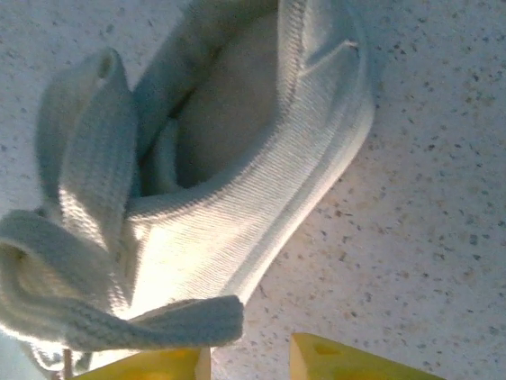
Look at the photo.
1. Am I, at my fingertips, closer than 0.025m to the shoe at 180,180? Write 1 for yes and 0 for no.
0
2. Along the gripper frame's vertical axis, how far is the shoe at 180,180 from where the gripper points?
up by 0.030m
